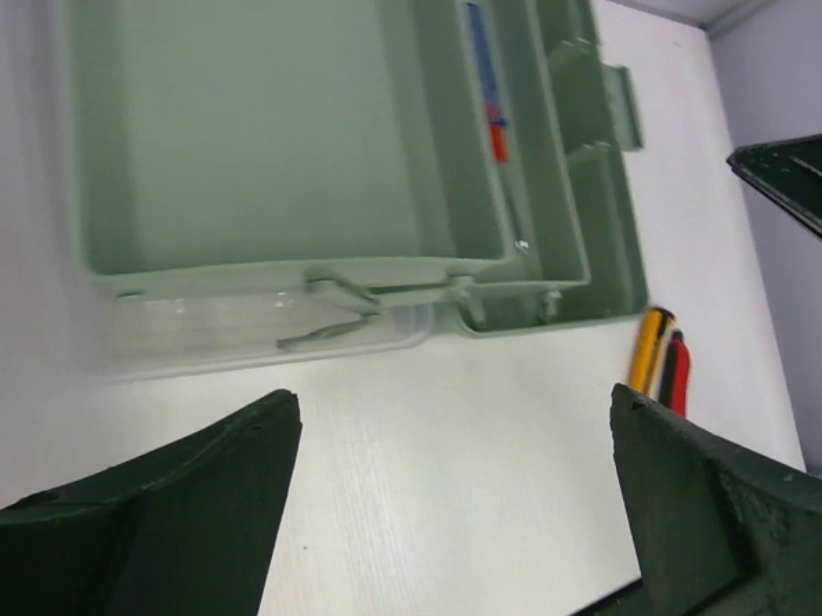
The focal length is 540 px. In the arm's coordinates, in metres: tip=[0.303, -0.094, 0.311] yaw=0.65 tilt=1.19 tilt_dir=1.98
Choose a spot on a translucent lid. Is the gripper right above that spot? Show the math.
Translucent lid: at (249, 325)
Where the gripper would land: (250, 444)
Error right in the picture ~ -0.009 m
Error up in the picture ~ 0.089 m
Picture right, in the arm's axes = (cos(yaw), sin(yaw)) = (cos(0.65), sin(0.65)) = (0.796, 0.605)
Picture up, in the arm's axes = (-sin(yaw), cos(yaw)) = (-0.605, 0.796)
Move = error right * picture right + error up * picture up = -0.009 * (0.796, 0.605) + 0.089 * (-0.605, 0.796) = (-0.061, 0.065) m
New position = tip + move = (0.303, -0.094) + (-0.061, 0.065) = (0.242, -0.029) m
Length of the move = sqrt((-0.061)**2 + 0.065**2) = 0.089 m
Lined up (within 0.02 m)? 0.089 >= 0.02, so no
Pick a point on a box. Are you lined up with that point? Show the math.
Box: at (276, 152)
Where the gripper would land: (250, 444)
Error right in the picture ~ -0.035 m (as if seen from straight overhead; perspective puts the point's pixel right of the landing spot)
Error up in the picture ~ 0.121 m
Picture right, in the arm's axes = (cos(yaw), sin(yaw)) = (cos(0.65), sin(0.65)) = (0.796, 0.605)
Picture up, in the arm's axes = (-sin(yaw), cos(yaw)) = (-0.605, 0.796)
Move = error right * picture right + error up * picture up = -0.035 * (0.796, 0.605) + 0.121 * (-0.605, 0.796) = (-0.101, 0.075) m
New position = tip + move = (0.303, -0.094) + (-0.101, 0.075) = (0.202, -0.019) m
Length of the move = sqrt((-0.101)**2 + 0.075**2) = 0.126 m
Lined up (within 0.02 m)? 0.126 >= 0.02, so no
